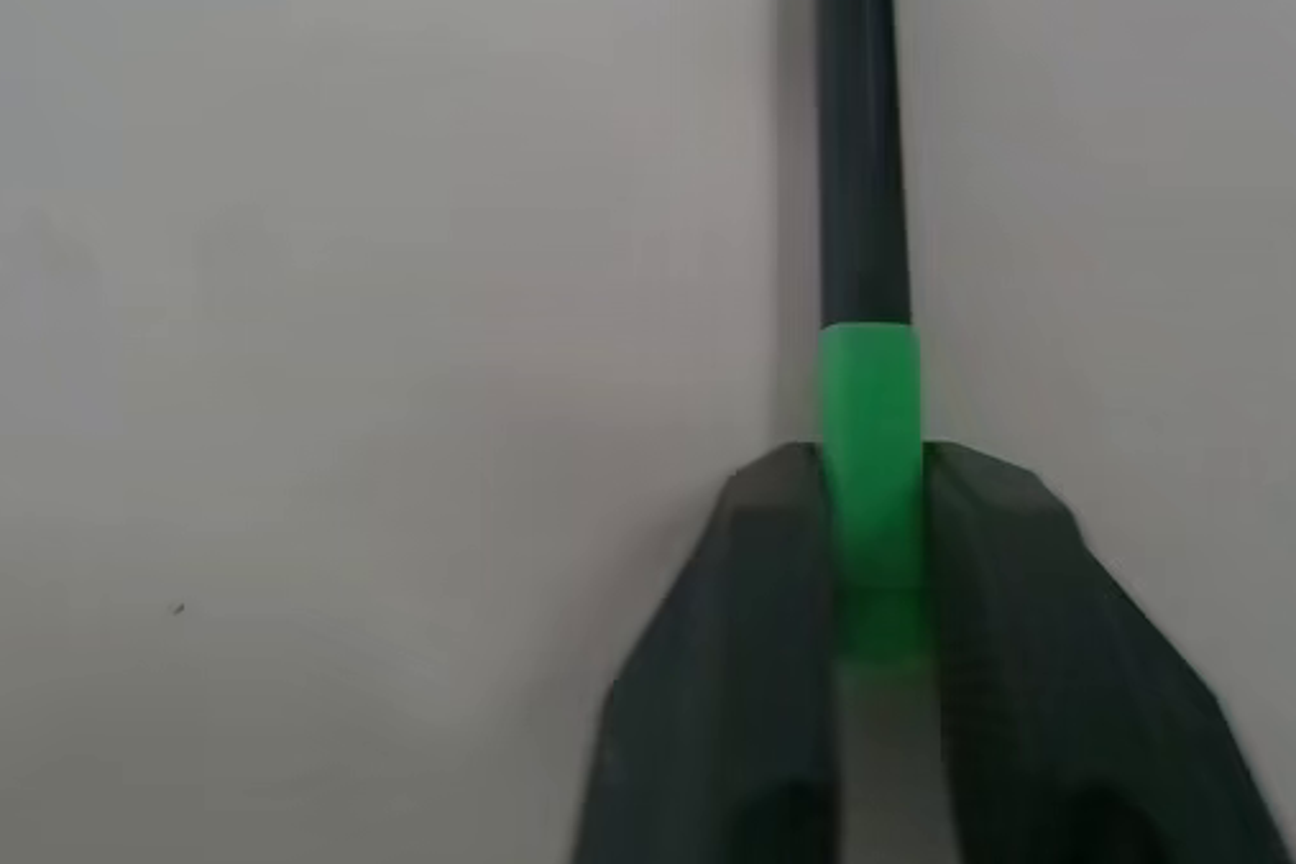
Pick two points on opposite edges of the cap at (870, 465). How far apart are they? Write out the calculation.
Physical span ≈ 3.0 cm
Edge pixels: (866, 322), (876, 662)
Apparent span = sqrt((876 - 866)^2 + (662 - 322)^2) = 340 px
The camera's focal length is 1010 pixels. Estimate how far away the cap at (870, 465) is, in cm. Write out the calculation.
Depth = focal length * physical span / apparent span = 1010 * 3.0 / 340 = 8.9 cm
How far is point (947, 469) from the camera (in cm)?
8.5
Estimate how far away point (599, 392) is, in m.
0.101
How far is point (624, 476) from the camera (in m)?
0.099
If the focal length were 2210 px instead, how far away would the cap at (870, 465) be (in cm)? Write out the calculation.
Depth = focal length * physical span / apparent span = 2210 * 3.0 / 340 = 19.5 cm
